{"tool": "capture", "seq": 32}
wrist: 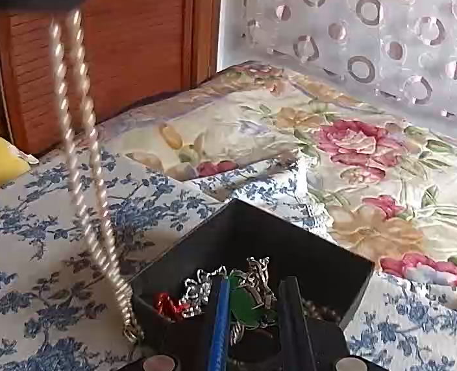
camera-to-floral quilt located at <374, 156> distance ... 107.8cm
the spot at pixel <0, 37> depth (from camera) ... 77.3cm
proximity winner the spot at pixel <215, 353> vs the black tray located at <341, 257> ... The spot at pixel <215, 353>
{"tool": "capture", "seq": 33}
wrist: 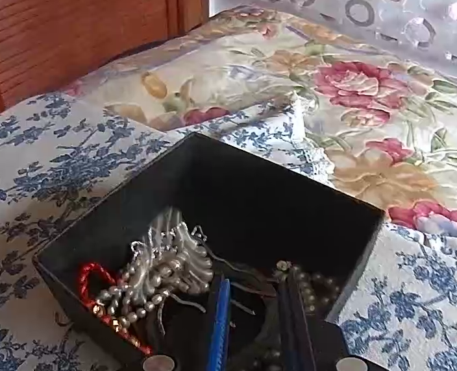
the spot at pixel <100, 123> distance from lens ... 36.4cm
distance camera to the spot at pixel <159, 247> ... 23.1cm
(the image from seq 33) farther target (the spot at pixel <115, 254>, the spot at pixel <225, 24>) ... The spot at pixel <225, 24>
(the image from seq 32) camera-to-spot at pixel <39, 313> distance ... 28.8cm
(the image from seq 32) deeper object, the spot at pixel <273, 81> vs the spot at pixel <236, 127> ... The spot at pixel <273, 81>
